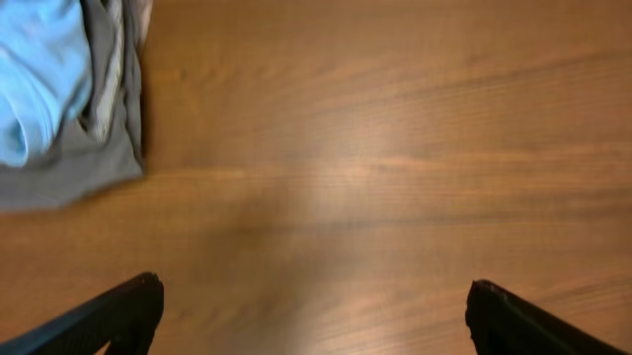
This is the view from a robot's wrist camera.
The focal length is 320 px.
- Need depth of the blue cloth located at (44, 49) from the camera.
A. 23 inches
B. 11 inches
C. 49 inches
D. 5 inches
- B
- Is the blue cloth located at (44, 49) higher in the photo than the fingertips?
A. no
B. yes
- B
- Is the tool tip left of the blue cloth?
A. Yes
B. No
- B
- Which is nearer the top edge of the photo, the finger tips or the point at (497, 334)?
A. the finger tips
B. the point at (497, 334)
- A
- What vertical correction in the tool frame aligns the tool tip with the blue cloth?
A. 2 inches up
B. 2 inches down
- A
